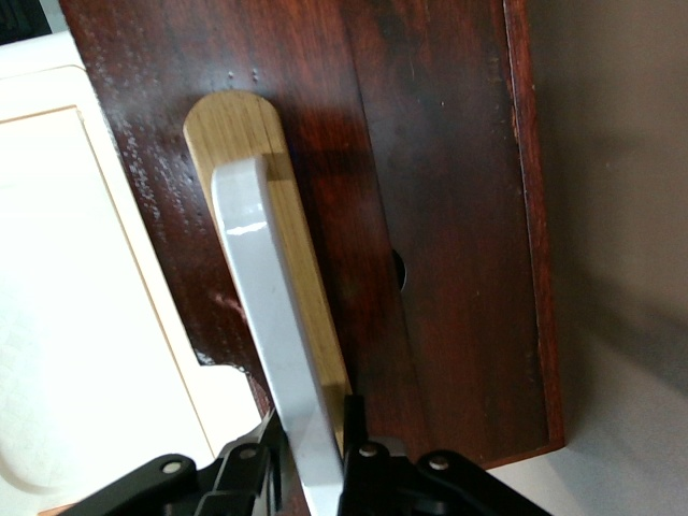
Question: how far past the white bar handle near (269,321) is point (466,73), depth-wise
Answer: About 11.5 cm.

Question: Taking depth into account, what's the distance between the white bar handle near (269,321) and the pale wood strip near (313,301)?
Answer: About 2.5 cm.

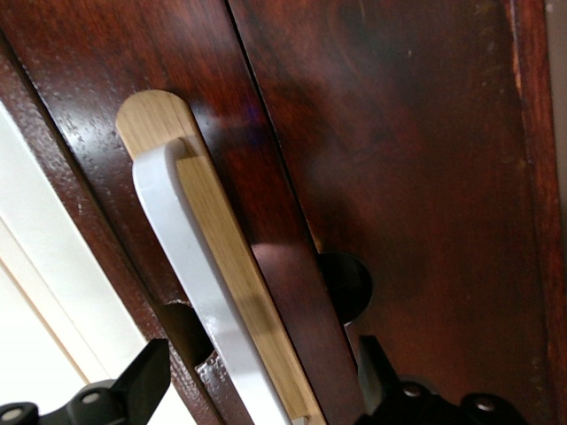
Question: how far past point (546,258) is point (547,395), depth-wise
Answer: About 3.0 cm.

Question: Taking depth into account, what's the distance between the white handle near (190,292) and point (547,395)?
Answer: About 20.9 cm.

